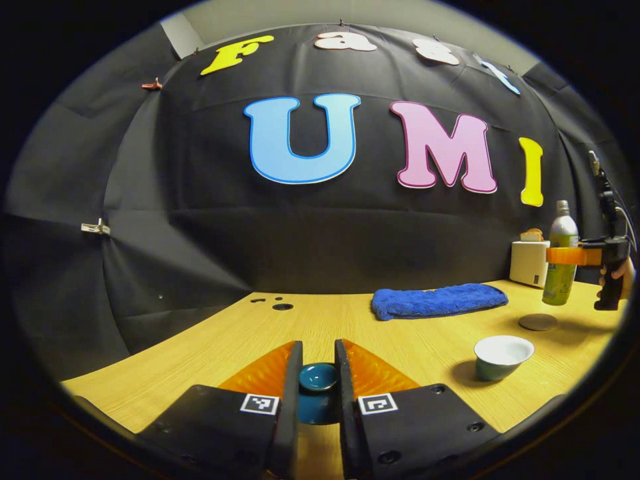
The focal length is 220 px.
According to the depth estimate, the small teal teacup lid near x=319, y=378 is 3.6 inches from the camera.
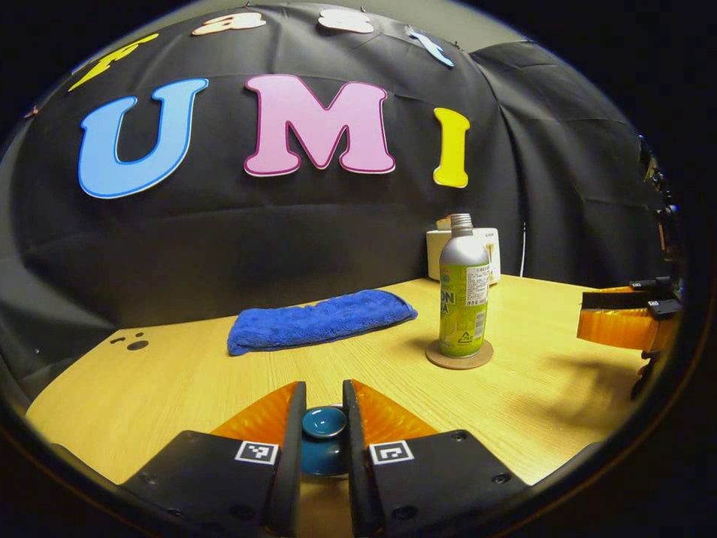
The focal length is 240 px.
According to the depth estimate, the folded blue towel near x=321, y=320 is 16.6 inches from the camera.
